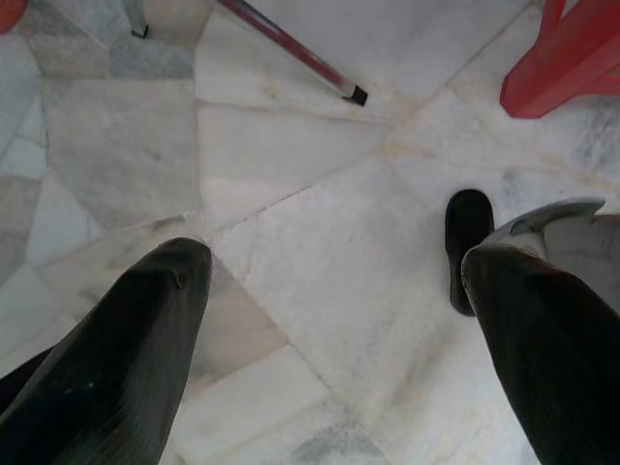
Q1. Guess how far the surface at (48, 94) is from the lens.
A. 745 mm
B. 340 mm
A1. A. 745 mm

Q2. Guess how far the surface at (287, 203) is from the lens.
A. 375 mm
B. 664 mm
A2. B. 664 mm

Q3. Guess how far the surface at (183, 290) is from the lens.
A. 115 mm
B. 78 mm
A3. B. 78 mm

